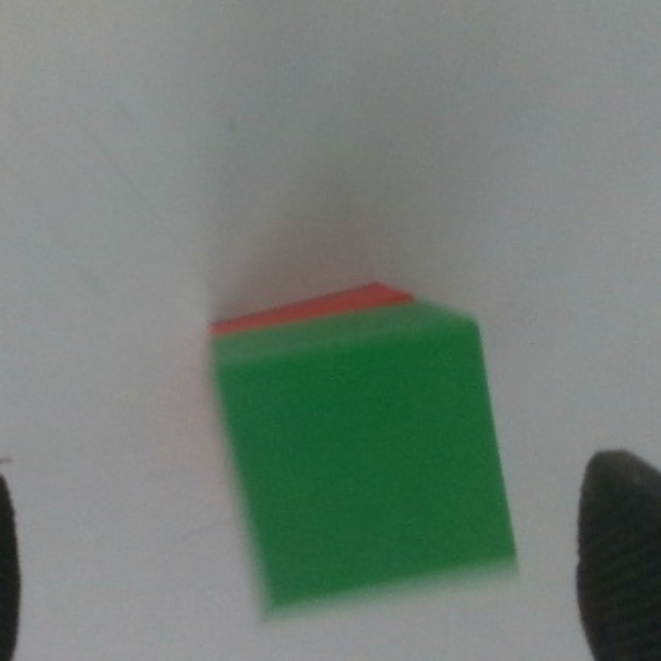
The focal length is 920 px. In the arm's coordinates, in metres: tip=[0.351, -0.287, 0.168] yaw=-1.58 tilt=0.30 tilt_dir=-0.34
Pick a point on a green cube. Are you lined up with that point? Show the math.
Green cube: at (353, 388)
Spot straight below the gripper: (232, 367)
Gap right in the picture: about 0.018 m
Gap up in the picture: about 0.009 m (measured parallel to the ground, though from here the point appears below the landing spot)
Picture right, in the arm's axes = (cos(yaw), sin(yaw)) = (cos(-1.58), sin(-1.58)) = (-0.009, -1.000)
Picture up, in the arm's axes = (-sin(yaw), cos(yaw)) = (1.000, -0.009)
Move = gap right * picture right + gap up * picture up = 0.018 * (-0.009, -1.000) + 0.009 * (1.000, -0.009) = (0.009, -0.018) m
Goal = tip + move = (0.351, -0.287) + (0.009, -0.018) = (0.360, -0.305) m
Distance to move = sqrt(0.009^2 + (-0.018)^2) = 0.02012 m
Lined up (within 0.02 m)? 0.02012 >= 0.02, so no
